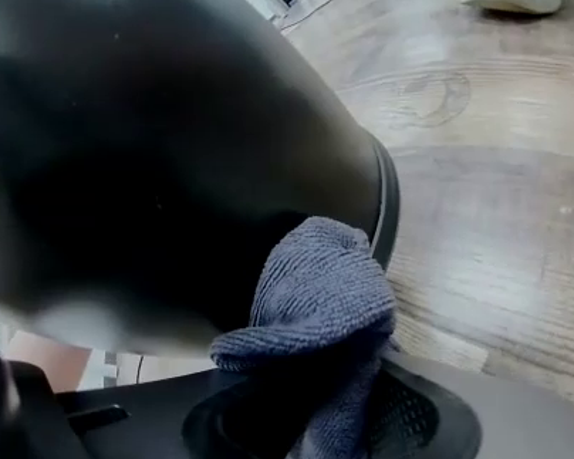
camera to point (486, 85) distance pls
9.3 cm
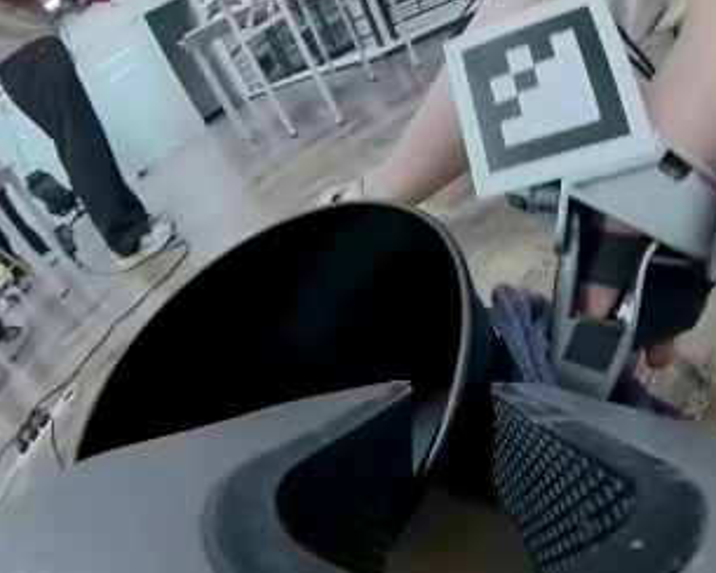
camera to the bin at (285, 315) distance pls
24.5 cm
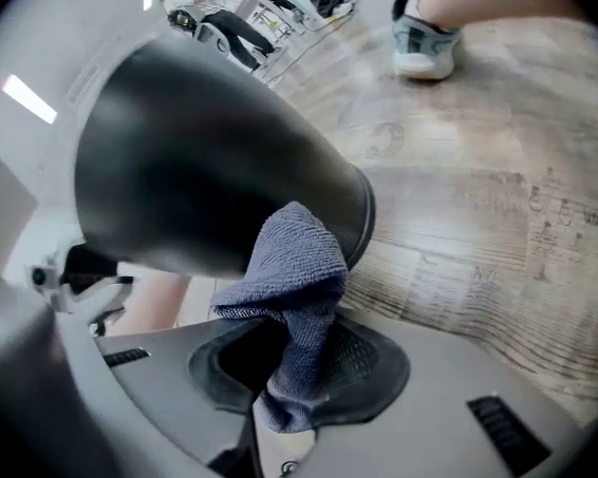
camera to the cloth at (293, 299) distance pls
7.7 cm
